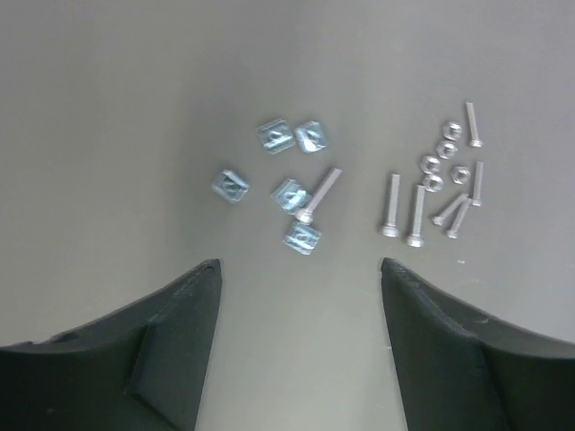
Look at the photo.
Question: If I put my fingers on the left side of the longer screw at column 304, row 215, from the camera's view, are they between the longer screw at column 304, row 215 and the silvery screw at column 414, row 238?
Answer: No

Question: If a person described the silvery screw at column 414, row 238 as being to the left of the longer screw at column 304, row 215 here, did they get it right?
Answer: No

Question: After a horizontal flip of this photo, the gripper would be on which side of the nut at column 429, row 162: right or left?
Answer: Right

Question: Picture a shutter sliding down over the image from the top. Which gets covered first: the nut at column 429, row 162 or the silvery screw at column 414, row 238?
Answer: The nut

